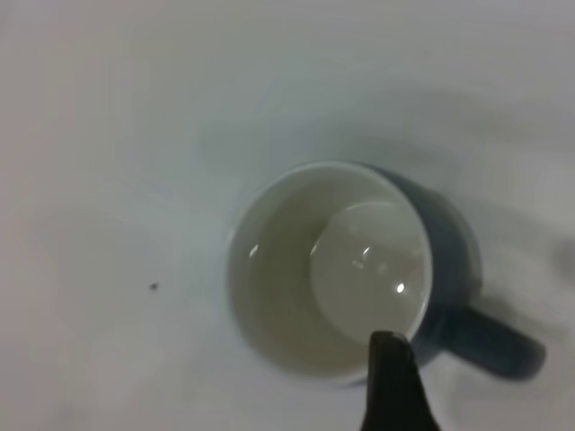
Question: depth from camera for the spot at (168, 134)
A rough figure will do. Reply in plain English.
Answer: 32 cm.

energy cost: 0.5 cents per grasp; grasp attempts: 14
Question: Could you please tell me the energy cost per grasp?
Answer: The energy cost is 0.5 cents per grasp.

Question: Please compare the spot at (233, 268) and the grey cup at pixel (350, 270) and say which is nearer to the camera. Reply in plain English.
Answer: The spot at (233, 268) is closer.

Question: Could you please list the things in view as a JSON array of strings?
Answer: ["mug", "white surface", "dark gripper finger", "small dark speck"]

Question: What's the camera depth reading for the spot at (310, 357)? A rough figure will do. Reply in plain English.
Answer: Estimated at 22 cm.

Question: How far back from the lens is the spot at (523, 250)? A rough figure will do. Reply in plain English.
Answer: Maybe 24 cm.

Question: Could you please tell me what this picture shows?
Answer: A dark mug with a pale interior sits on a white surface, seen from above, with a dark gripper finger reaching in from the bottom edge.

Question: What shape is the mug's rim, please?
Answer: The mug's rim is round.

